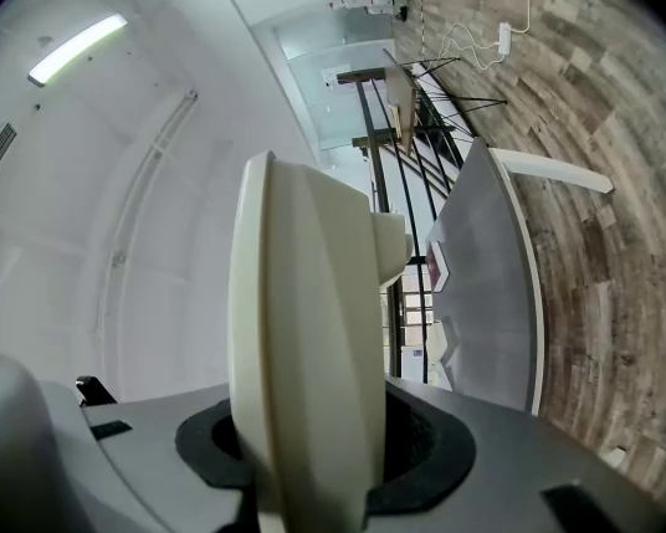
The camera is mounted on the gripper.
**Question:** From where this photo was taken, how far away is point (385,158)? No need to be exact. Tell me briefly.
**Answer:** The range from the camera to point (385,158) is 11 feet.

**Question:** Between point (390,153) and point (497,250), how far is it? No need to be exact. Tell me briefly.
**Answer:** A straight line from point (497,250) to point (390,153) would be 12 feet long.

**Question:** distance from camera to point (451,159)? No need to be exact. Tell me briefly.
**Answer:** Along the camera's viewing axis, point (451,159) is 9 feet out.

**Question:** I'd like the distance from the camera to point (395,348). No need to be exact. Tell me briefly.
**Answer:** Point (395,348) sits 4 feet from the camera.

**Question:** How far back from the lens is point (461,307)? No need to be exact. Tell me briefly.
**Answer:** Along the camera's viewing axis, point (461,307) is 2 feet out.

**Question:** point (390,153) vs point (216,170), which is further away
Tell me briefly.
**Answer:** Of point (390,153) and point (216,170), the more distant from the viewpoint is point (390,153).

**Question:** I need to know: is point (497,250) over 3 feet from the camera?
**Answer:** No

